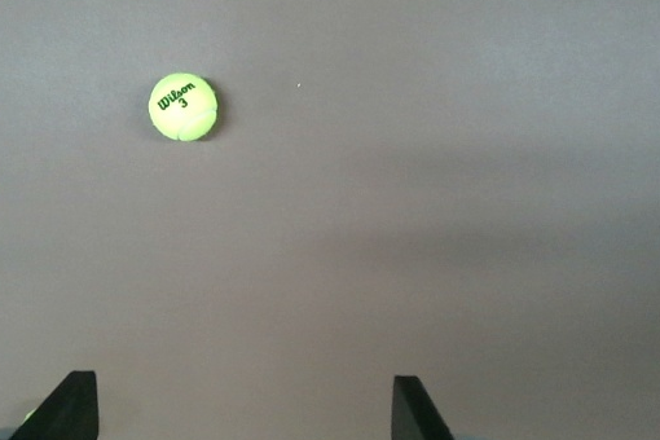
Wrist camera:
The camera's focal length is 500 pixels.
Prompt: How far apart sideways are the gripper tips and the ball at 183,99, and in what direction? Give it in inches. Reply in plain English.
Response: The off-center distance of the ball at 183,99 from the gripper centerline is 3.2 inches left.

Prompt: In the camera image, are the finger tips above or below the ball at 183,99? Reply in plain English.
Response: The finger tips appear below the ball at 183,99 in the camera image.

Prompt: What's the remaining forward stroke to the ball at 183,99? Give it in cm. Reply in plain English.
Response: Counting only the direction the gripper points, the ball at 183,99 is ahead of the jaw tips by 34.0 centimeters.

